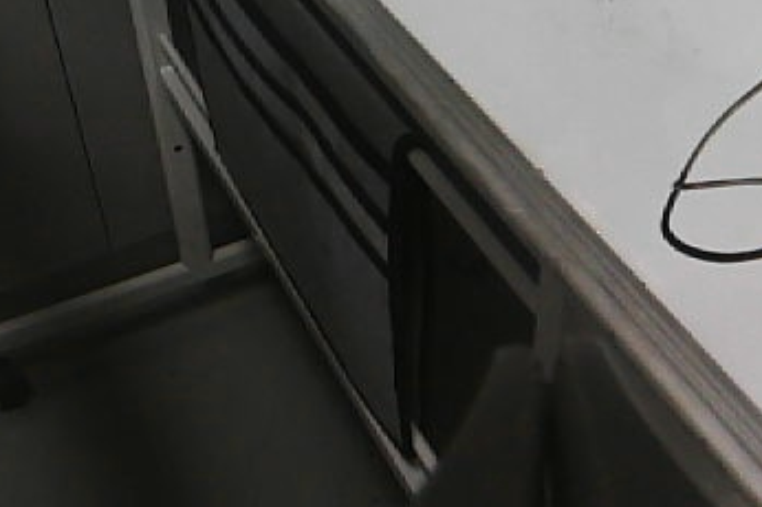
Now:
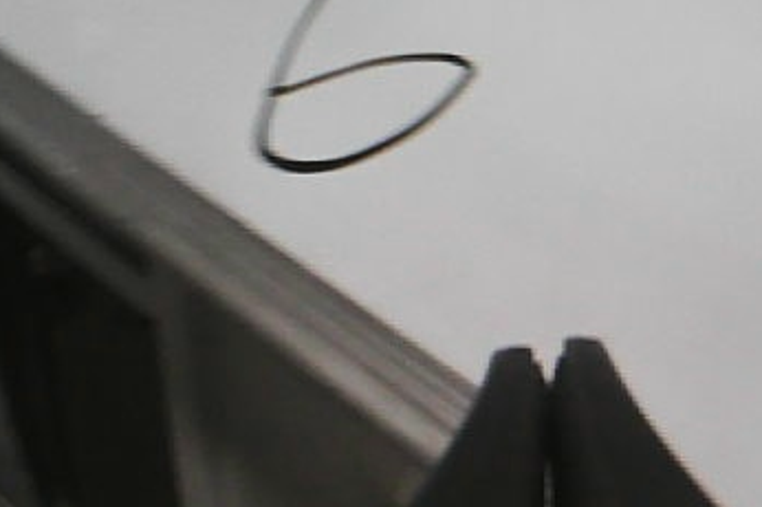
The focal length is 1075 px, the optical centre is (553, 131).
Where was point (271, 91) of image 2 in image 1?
[678, 184]
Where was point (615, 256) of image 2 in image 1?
out of view
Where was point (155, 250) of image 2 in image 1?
[575, 294]
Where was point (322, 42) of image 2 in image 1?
[723, 153]
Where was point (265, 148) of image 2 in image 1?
[666, 230]
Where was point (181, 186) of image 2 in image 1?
[599, 247]
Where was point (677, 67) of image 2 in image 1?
out of view
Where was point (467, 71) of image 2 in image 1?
out of view
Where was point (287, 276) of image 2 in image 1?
[674, 340]
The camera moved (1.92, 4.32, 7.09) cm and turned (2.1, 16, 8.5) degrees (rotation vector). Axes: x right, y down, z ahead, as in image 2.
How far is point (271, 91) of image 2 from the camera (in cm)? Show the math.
Same point in image 1: (678, 184)
Lens distortion: small
Without the rotation = (678, 184) rotated by (-2.1, -16, -8.5) degrees = (386, 227)
Parallax in y = 227 - 91 = 136 px
Pixels from centre = 227 - 131 = 96 px
Depth = (focal length * move down - pixels from centre * move ahead) / parallax = (1075 * 4.32 - 96 * 7.09) / 136 = (4644 - 680.64) / 136 = 3963.36 / 136 = 29.1 cm
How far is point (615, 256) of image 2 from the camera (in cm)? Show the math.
Same point in image 1: out of view, so can't triangulate
Estimated depth ~ 24.1 cm
